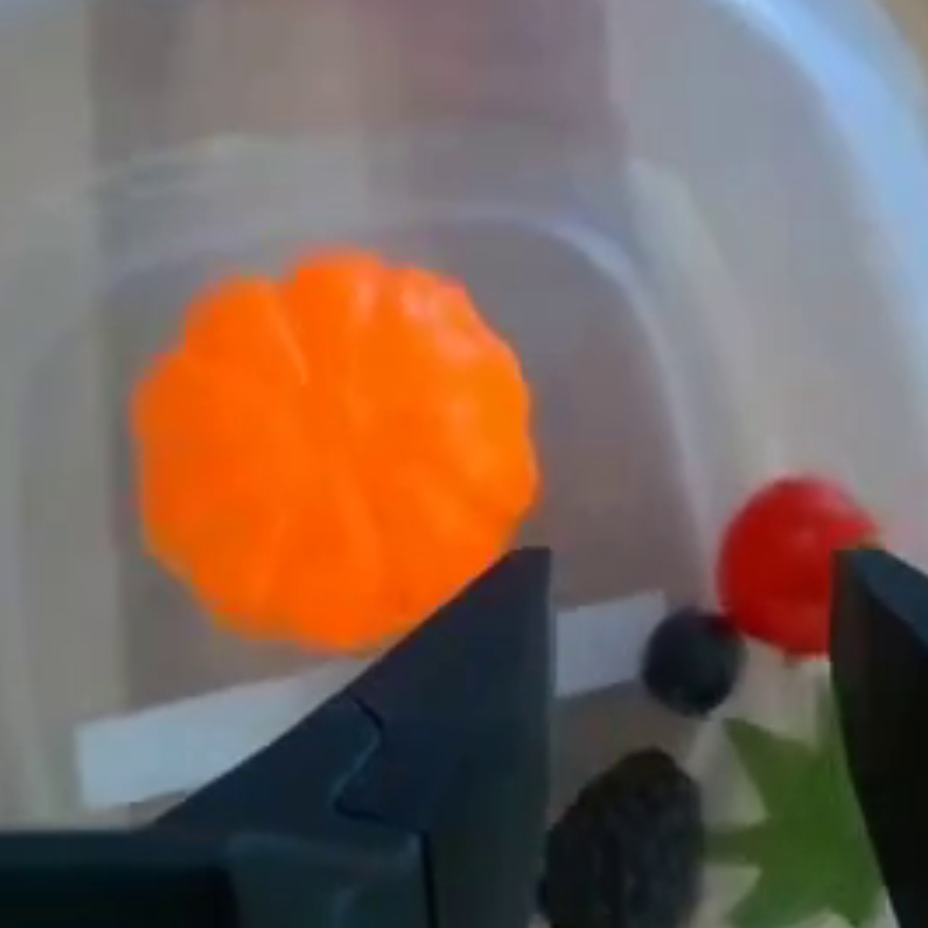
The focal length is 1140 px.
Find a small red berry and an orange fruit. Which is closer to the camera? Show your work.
Small red berry: at (789, 562), depth: about 16.4 cm
Orange fruit: at (334, 449), depth: about 14.0 cm
Comparison: 14.0 < 16.4
Answer: orange fruit
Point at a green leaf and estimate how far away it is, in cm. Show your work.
Pixel: (807, 814)
Edges: (754, 721), (808, 921)
Size in the image = sqrt((808 - 754)^2 + (921 - 721)^2) = 207 px
Actual size: about 3.0 cm
Depth = focal length * actual size / size in the image = 1140 * 3.0 / 207 = 16.5 cm
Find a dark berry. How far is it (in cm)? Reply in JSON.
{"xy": [625, 838], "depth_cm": 15.8}
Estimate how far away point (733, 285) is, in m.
0.20
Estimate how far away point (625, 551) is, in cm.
18.2
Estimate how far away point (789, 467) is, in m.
0.19
